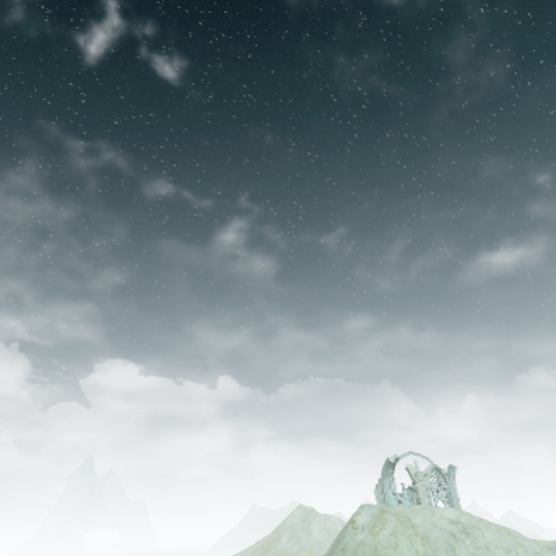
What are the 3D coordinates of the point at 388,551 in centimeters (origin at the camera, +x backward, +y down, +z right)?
(-2516, 1571, 620)

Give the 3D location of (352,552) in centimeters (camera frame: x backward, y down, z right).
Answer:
(-2637, 1661, 433)

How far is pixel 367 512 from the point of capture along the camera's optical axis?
28737 mm

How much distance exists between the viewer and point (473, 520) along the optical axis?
88.7 ft

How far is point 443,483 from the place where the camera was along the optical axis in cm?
5318

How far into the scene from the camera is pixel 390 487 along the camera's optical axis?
5564 centimetres

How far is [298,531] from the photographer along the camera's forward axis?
238 ft

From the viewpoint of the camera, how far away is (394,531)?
2643cm

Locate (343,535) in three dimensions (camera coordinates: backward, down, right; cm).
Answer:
(-2809, 1660, 407)

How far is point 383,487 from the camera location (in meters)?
55.3

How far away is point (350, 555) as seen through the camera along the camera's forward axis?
86.4 ft

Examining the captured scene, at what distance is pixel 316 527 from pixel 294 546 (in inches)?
202

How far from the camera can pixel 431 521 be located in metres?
26.8

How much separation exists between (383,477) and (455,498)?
27.2 ft
